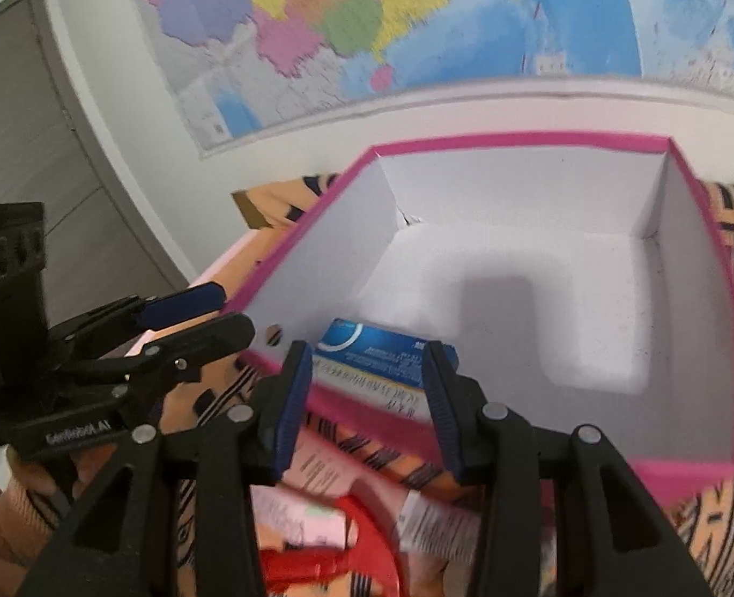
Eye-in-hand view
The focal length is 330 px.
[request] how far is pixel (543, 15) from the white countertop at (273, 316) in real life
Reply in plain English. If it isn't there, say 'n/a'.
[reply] n/a
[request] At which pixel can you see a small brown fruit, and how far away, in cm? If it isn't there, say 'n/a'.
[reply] n/a
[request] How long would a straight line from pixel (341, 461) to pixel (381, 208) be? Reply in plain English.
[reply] About 25.0 centimeters, straight-line.
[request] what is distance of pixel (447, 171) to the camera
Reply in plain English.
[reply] 29.4 centimeters, roughly.
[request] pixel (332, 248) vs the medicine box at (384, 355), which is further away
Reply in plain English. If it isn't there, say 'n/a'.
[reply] Pixel (332, 248) is deeper.
